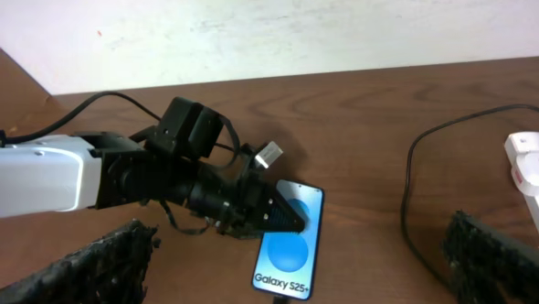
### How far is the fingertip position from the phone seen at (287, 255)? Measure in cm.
32.9 centimeters

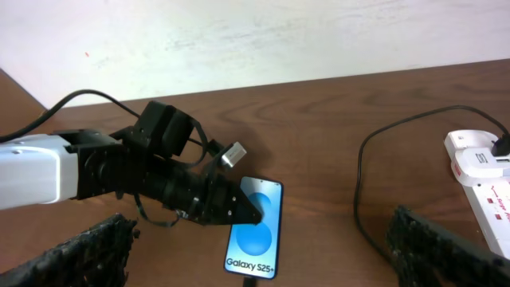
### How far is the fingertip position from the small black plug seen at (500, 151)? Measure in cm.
39.5 centimeters

